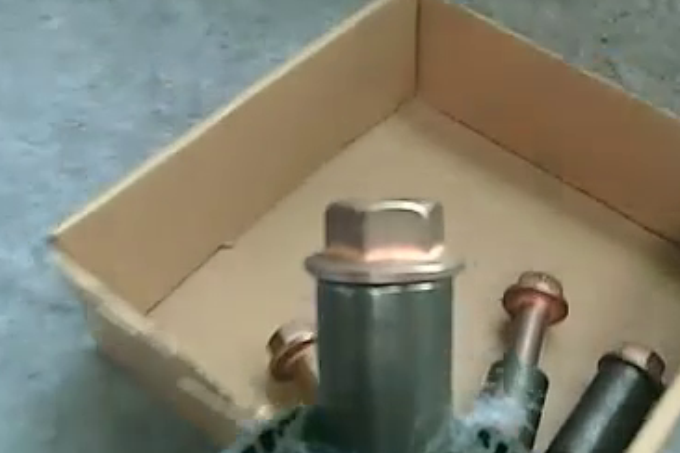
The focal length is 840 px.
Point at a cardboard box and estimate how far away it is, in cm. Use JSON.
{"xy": [560, 177], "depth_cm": 30.4}
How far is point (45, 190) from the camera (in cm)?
29.1
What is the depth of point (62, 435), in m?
0.235
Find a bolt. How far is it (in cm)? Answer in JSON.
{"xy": [536, 307], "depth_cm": 25.4}
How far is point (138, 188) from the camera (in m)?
0.228
